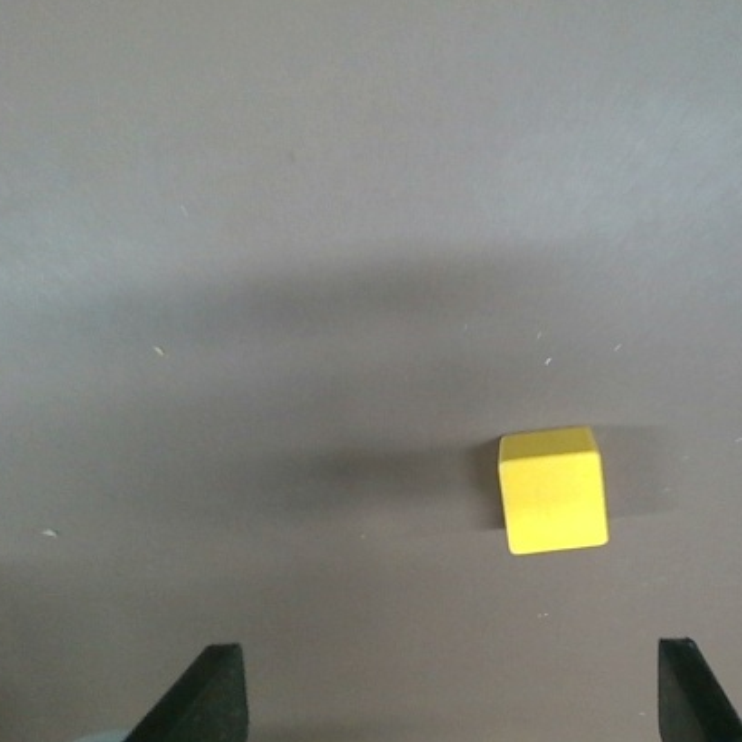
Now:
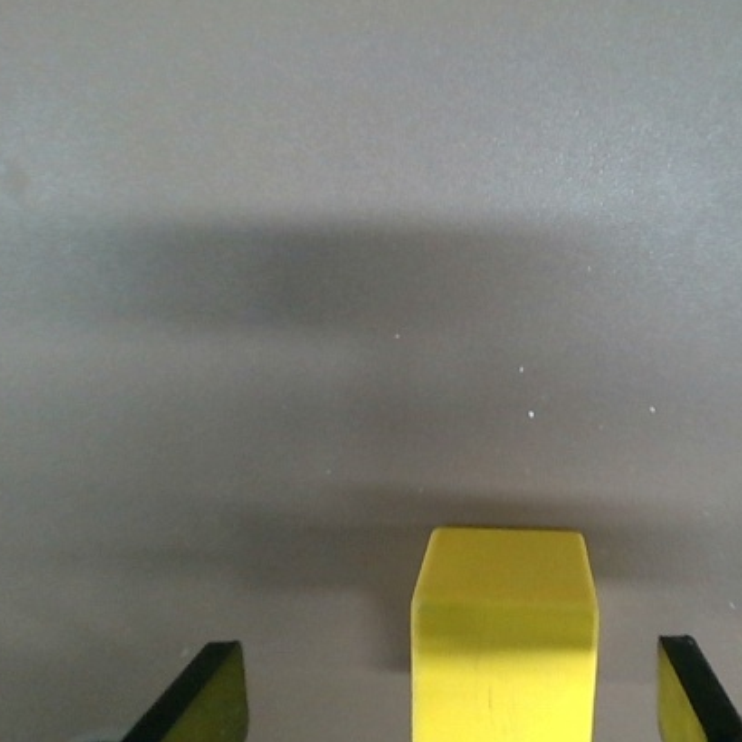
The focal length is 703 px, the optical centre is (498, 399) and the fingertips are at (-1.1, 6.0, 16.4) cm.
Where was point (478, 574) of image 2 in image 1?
[532, 452]
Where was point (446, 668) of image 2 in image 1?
[522, 501]
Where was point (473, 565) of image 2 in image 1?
[529, 449]
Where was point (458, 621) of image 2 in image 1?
[525, 476]
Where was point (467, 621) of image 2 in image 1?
[530, 472]
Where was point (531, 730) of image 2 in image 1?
[573, 526]
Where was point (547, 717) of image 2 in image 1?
[580, 517]
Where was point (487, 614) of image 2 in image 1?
[540, 466]
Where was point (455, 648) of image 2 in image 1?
[525, 490]
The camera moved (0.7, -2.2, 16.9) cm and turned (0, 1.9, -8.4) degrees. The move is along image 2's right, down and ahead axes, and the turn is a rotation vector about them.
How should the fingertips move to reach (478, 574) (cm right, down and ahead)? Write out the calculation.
In image 1: (532, 452)
Lens distortion: small
Corrected for the turn = (532, 452) rotated by (0, -1.9, 8.4) degrees = (501, 455)
Shift in y = 455 - 574 = -119 px
Pixels from centre = 455 - 399 = 56 px
Depth = (focal length * move down - pixels from centre * move ahead) / shift = (703 * (-2.2) - 56 * 16.9) / (-119) = (-1546.6 - 946.4) / (-119) = -2493 / (-119) = 20.9 cm
Right of the camera = (x - centre x) * depth / focal length = (478 - 498) * 20.9 / 703 = -0.6 cm
Down from the camera = (y - centre y) * depth / focal length = (574 - 399) * 20.9 / 703 = 5.2 cm
From the fingertips = (right, down, depth) - fingertips = (-0.6, 5.2, 20.9) - (-1.1, 6.0, 16.4) = (0.5, -0.8, 4.5) cm
Between the fingers? no
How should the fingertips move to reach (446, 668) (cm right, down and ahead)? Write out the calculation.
In image 1: (522, 501)
Lens distortion: small
Corrected for the turn = (522, 501) rotated by (0, -1.9, 8.4) degrees = (484, 502)
Shift in y = 502 - 668 = -166 px
Pixels from centre = 502 - 399 = 103 px
Depth = (focal length * move down - pixels from centre * move ahead) / shift = (703 * (-2.2) - 103 * 16.9) / (-166) = (-1546.6 - 1740.7) / (-166) = -3287.3 / (-166) = 19.8 cm
Right of the camera = (x - centre x) * depth / focal length = (446 - 498) * 19.8 / 703 = -1.5 cm
Down from the camera = (y - centre y) * depth / focal length = (668 - 399) * 19.8 / 703 = 7.6 cm
From the fingertips = (right, down, depth) - fingertips = (-1.5, 7.6, 19.8) - (-1.1, 6.0, 16.4) = (-0.4, 1.6, 3.4) cm
Between the fingers? no
